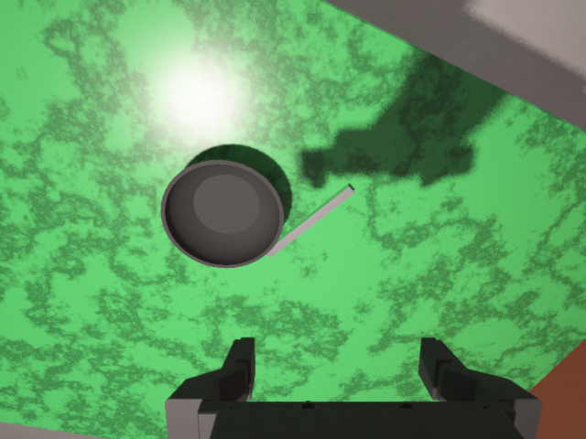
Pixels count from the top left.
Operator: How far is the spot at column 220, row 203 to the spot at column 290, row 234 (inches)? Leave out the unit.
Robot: 3.1
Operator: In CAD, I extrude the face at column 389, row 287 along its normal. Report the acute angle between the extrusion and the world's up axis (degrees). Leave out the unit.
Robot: 0
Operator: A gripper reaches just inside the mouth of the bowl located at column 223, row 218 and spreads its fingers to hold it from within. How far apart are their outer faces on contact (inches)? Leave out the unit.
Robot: 4.1
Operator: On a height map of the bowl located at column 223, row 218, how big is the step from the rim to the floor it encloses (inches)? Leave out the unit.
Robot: 1.1
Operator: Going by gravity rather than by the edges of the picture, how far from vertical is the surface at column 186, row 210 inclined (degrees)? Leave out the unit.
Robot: 51
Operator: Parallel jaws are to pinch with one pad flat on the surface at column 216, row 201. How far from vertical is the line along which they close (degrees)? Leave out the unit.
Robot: 0
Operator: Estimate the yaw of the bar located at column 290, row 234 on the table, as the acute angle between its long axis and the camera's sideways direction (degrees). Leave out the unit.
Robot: 41
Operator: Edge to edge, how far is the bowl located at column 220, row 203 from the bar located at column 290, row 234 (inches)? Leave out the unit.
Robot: 0.8
